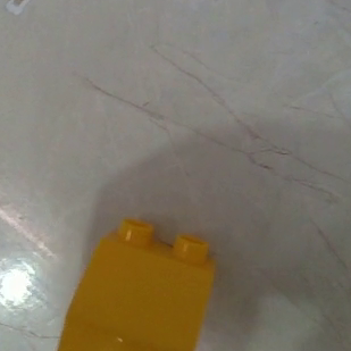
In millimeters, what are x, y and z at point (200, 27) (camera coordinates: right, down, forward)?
(7, -42, 128)

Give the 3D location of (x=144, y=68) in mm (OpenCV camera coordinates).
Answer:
(-9, -31, 130)

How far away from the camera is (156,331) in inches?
4.08

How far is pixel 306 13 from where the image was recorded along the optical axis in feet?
0.410

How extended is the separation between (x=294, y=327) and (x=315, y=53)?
0.077 m

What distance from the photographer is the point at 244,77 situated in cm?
12.8

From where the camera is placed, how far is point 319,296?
0.420 ft

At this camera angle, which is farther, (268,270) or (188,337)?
(268,270)

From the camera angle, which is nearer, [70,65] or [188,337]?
[188,337]

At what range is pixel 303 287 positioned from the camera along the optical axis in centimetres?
12.8

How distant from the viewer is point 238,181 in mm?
129

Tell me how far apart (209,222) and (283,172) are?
25 mm

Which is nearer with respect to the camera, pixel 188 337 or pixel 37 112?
pixel 188 337

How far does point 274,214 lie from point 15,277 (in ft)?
0.270

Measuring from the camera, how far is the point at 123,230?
0.405 feet

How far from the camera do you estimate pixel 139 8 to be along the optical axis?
13.0 centimetres

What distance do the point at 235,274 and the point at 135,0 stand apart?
0.084 meters
